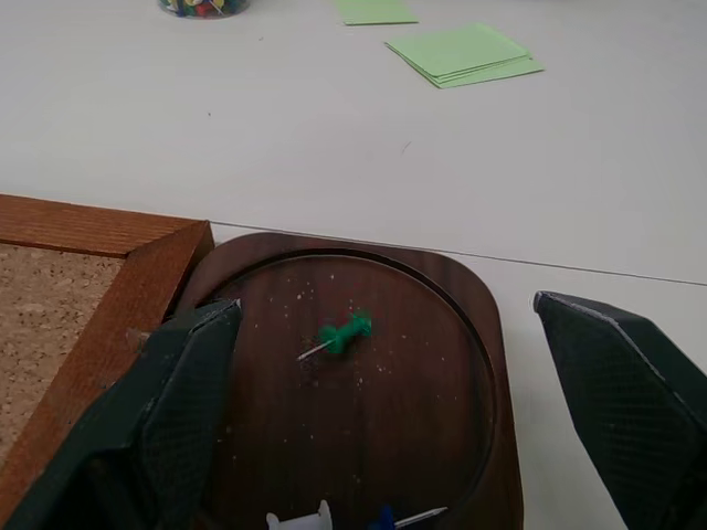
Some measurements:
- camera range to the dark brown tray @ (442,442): 4.1 inches
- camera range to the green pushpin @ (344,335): 4.8 inches
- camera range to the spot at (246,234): 6.1 inches
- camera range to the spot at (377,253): 5.6 inches
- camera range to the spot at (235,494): 3.8 inches
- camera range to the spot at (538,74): 10.4 inches
